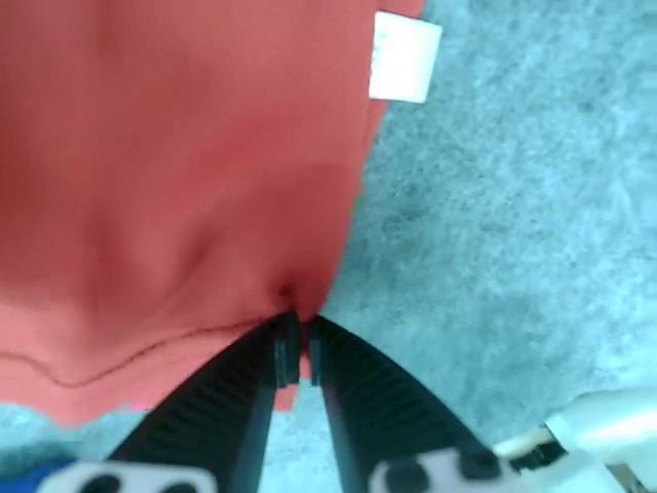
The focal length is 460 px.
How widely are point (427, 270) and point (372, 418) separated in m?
0.045

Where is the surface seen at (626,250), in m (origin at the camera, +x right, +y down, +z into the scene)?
(0.086, 0.001, 0.133)

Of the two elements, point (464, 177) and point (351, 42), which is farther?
point (464, 177)

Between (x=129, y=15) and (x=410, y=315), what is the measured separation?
3.81 inches

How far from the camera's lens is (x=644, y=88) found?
105mm

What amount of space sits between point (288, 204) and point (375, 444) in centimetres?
5.4

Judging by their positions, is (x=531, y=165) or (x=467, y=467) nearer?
(x=467, y=467)

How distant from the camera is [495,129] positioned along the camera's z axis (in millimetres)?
103

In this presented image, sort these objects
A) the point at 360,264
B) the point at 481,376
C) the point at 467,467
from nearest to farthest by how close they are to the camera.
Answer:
the point at 467,467
the point at 360,264
the point at 481,376

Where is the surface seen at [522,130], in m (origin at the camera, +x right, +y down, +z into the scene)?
(0.044, -0.026, 0.105)

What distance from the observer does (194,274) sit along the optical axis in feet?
0.375

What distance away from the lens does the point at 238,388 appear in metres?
0.099

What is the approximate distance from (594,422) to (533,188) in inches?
4.22

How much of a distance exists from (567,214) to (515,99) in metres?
0.038

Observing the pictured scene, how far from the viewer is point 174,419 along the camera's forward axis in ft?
0.292

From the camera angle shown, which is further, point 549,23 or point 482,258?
point 482,258

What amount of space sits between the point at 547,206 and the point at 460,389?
6.8 cm

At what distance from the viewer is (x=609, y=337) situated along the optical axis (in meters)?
0.148

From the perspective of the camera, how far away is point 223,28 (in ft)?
0.273

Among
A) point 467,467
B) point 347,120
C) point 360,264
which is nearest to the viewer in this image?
point 467,467

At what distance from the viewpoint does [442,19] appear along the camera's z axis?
88mm

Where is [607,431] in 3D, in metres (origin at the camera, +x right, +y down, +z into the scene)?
(0.103, 0.067, 0.170)

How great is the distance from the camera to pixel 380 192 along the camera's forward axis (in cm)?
10.7
